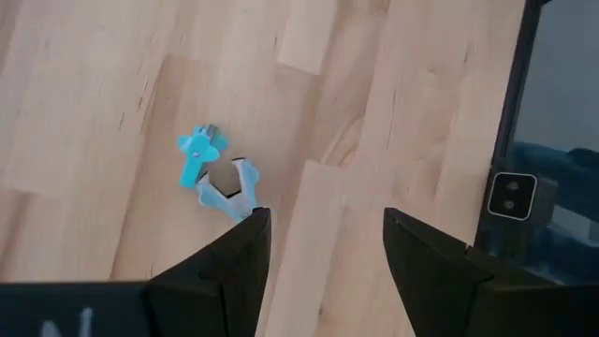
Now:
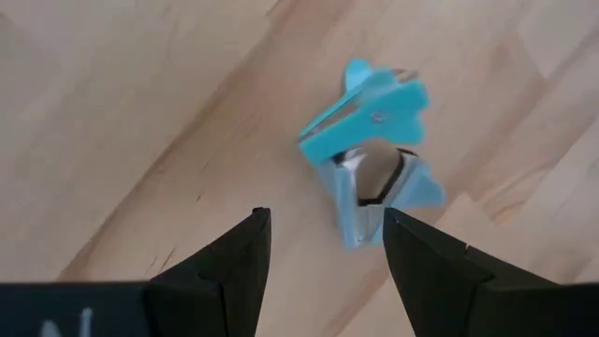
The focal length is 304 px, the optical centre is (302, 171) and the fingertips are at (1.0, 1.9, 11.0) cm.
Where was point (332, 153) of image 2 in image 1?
[194, 178]
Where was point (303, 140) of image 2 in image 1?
[179, 180]
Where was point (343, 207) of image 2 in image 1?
[211, 202]
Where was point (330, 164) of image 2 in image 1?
[195, 184]
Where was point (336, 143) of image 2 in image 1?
[192, 174]
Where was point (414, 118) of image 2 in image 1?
[209, 147]
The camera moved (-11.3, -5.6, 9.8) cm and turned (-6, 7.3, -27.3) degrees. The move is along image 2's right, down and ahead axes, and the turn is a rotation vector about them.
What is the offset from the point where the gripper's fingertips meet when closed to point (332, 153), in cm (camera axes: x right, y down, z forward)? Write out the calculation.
In image 1: (194, 178)
Lens distortion: small
With the camera's turn undone = (194, 178) rotated by (6, -7.3, 27.3) degrees = (165, 83)
Disparity in x = 165 - 332 = -167 px
Pixels from centre = 165 - 302 = -137 px
Depth = (focal length × move right - pixels from centre × move ahead) / disparity = (304 × (-11.3) - (-137) × 9.8) / (-167) = (-3435.2 - (-1342.6)) / (-167) = -2092.6 / (-167) = 12.5 cm
Right of the camera = (x - centre x) × depth / focal length = (332 - 302) × 12.5 / 304 = 1.2 cm
Down from the camera = (y - centre y) × depth / focal length = (153 - 171) × 12.5 / 304 = -0.7 cm
Offset = (right, down, depth) - fingertips = (1.2, -0.7, 12.5) - (1.0, 1.9, 11.0) = (0.2, -2.6, 1.5) cm
Is that point where the fingertips would close? no
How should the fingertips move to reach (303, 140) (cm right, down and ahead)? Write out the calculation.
In image 1: (179, 180)
Lens distortion: small
With the camera's turn undone = (179, 180) rotated by (6, -7.3, 27.3) degrees = (149, 77)
Disparity in x = 149 - 303 = -154 px
Pixels from centre = 149 - 302 = -153 px
Depth = (focal length × move right - pixels from centre × move ahead) / disparity = (304 × (-11.3) - (-153) × 9.8) / (-154) = (-3435.2 - (-1499.4)) / (-154) = -1935.8 / (-154) = 12.6 cm
Right of the camera = (x - centre x) × depth / focal length = (303 - 302) × 12.6 / 304 = 0.0 cm
Down from the camera = (y - centre y) × depth / focal length = (140 - 171) × 12.6 / 304 = -1.3 cm
Offset = (right, down, depth) - fingertips = (0.0, -1.3, 12.6) - (1.0, 1.9, 11.0) = (-1.0, -3.2, 1.6) cm
Is that point where the fingertips would close? no
